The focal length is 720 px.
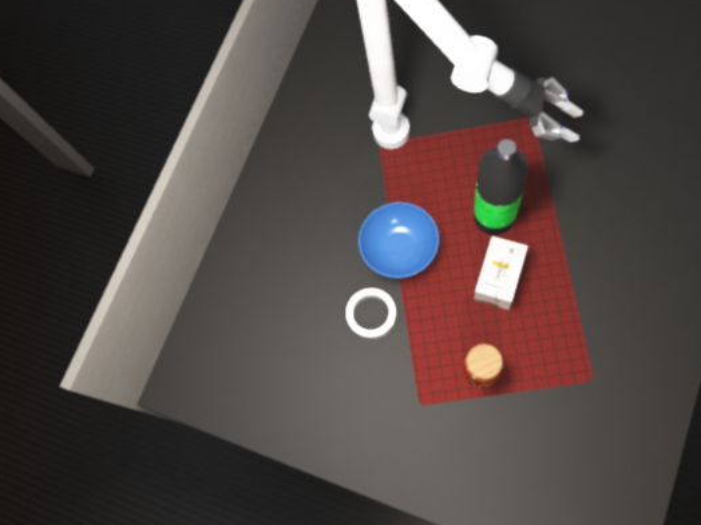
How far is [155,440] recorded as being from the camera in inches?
93.96

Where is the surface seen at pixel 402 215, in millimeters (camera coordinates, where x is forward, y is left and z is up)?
(1532, -109, 99)

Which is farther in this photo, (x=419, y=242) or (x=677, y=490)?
(x=677, y=490)

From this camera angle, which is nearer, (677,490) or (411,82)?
(411,82)

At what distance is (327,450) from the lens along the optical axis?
55.94 inches

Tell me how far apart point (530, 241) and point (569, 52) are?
45.8 cm

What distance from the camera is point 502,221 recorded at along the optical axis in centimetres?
144.2

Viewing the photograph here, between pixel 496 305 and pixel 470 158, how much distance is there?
0.336 meters

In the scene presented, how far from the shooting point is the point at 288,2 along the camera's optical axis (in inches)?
63.06

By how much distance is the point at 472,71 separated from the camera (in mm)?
1171

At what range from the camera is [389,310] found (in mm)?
1470

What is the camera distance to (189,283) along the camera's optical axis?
1.561 metres

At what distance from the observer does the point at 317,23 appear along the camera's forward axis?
1738mm

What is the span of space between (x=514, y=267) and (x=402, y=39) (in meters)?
0.628

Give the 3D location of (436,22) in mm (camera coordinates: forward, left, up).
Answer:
(1134, -134, 373)

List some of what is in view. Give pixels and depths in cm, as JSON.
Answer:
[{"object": "jar", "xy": [483, 366], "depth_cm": 133.1}, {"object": "bowl", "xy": [399, 239], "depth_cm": 153.5}, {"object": "bottle", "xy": [499, 187], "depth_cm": 129.6}]

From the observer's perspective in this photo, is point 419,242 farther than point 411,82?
No

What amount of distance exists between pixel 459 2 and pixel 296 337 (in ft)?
2.862
